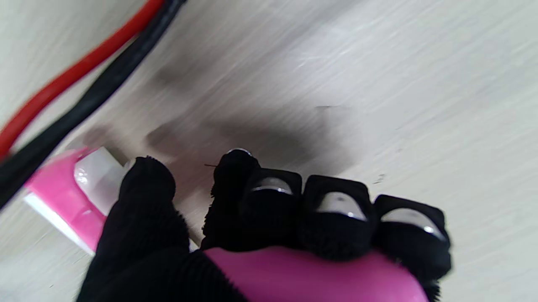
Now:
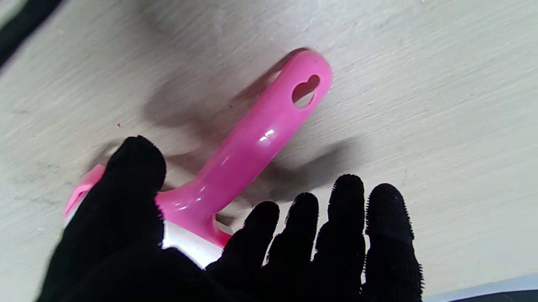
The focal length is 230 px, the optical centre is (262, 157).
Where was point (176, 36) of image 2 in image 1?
[298, 132]
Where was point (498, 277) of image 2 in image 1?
out of view
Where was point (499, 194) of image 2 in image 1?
out of view
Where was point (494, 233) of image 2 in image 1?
out of view
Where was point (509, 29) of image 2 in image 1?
out of view
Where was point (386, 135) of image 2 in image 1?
[494, 180]
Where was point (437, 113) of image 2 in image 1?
out of view
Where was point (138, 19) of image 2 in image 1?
[268, 125]
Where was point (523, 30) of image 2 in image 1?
out of view
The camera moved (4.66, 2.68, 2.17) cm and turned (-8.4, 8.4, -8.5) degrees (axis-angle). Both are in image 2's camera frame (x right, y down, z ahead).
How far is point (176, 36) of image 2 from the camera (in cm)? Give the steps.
Same point in image 1: (298, 132)
Lens distortion: small
Without the rotation = (298, 132) rotated by (8.4, -8.4, 8.5) degrees = (270, 101)
Parallax in x = 270 - 176 = 94 px
Pixels from centre = 270 - 262 = 8 px
Depth = (focal length · move right - pixels from centre · move ahead) / parallax = (230 · 4.66 - 8 · 2.17) / 94 = (1071.8 - 17.36) / 94 = 1054.44 / 94 = 11.2 cm
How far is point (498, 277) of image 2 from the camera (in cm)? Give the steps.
Same point in image 1: out of view, so can't triangulate
Depth ≈ 27.4 cm
